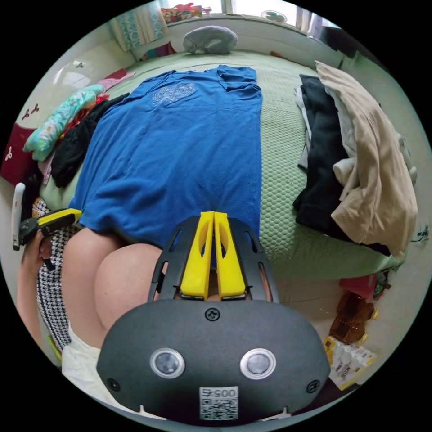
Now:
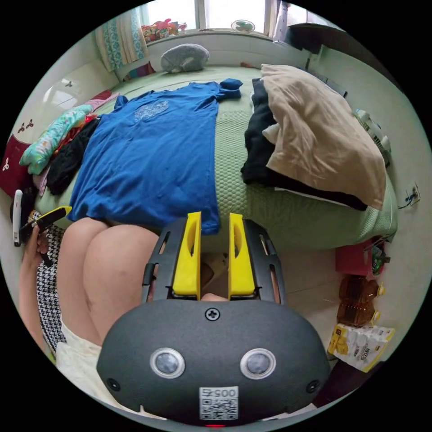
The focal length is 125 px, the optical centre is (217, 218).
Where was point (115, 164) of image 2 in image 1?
[127, 162]
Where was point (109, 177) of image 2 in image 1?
[118, 178]
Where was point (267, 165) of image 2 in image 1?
[332, 216]
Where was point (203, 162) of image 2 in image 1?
[248, 183]
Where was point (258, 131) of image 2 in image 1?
[327, 161]
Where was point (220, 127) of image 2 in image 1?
[265, 129]
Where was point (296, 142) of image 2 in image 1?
[373, 203]
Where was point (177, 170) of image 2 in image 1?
[212, 188]
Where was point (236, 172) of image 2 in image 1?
[287, 203]
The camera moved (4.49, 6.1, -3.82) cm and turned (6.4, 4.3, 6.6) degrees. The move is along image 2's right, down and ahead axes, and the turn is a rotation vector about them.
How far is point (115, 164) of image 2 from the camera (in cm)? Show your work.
Same point in image 1: (127, 162)
Lens distortion: too large to triangulate
Estimated depth ≈ 21.1 cm
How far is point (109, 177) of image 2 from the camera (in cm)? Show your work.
Same point in image 1: (118, 178)
Lens distortion: too large to triangulate
Estimated depth ≈ 20.3 cm
